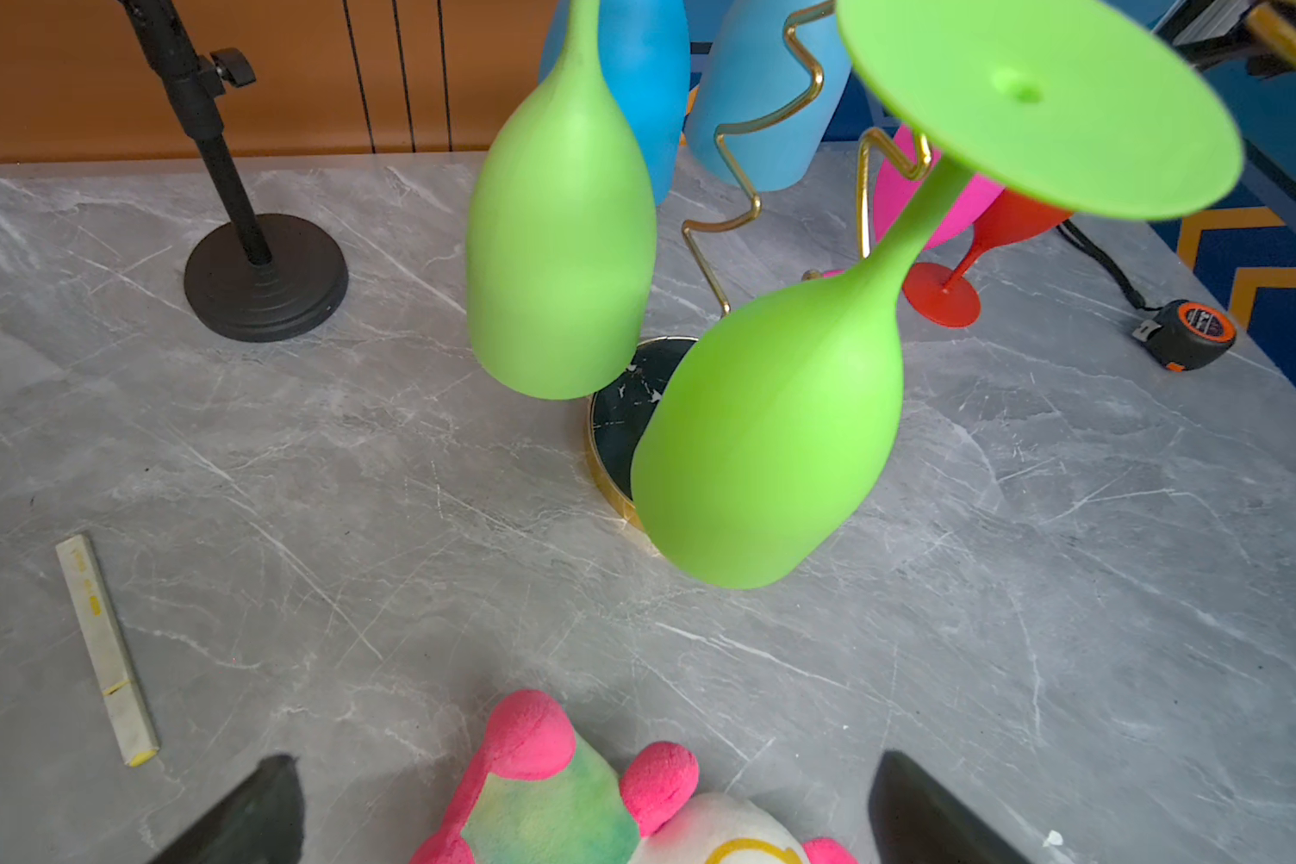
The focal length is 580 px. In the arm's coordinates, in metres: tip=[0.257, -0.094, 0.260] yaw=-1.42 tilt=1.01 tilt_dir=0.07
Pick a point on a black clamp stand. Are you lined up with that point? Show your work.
Black clamp stand: pixel (268, 275)
Where the gripper would land if it went straight down: (528, 817)
Error right in the image ~ -0.202 m
Error up in the image ~ 0.323 m
Image right, in the arm's axes = (cos(yaw), sin(yaw)) = (cos(-1.42), sin(-1.42)) = (0.150, -0.989)
Image up, in the arm's axes = (-sin(yaw), cos(yaw)) = (0.989, 0.150)
Move = error right * image right + error up * image up = -0.202 * (0.150, -0.989) + 0.323 * (0.989, 0.150) = (0.289, 0.248) m
Goal = tip + move = (0.257, -0.094) + (0.289, 0.248) = (0.546, 0.154) m
Distance to move = sqrt(0.289**2 + 0.248**2) = 0.381 m
Lined up (within 0.02 m)? 0.381 >= 0.02, so no
